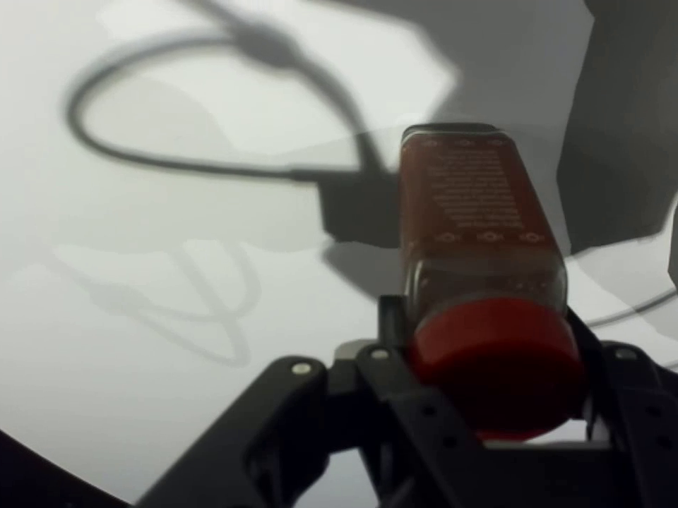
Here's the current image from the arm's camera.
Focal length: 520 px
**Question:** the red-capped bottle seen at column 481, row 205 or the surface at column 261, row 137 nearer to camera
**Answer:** red-capped bottle seen at column 481, row 205

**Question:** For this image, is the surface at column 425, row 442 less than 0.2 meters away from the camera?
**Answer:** Yes.

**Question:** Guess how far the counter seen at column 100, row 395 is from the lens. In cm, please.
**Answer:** 33.6

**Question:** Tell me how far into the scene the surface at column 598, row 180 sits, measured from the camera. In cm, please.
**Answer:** 20.8

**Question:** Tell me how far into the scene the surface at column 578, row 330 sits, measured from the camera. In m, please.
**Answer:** 0.136

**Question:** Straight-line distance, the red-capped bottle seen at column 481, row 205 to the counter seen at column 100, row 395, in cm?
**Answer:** 28.4

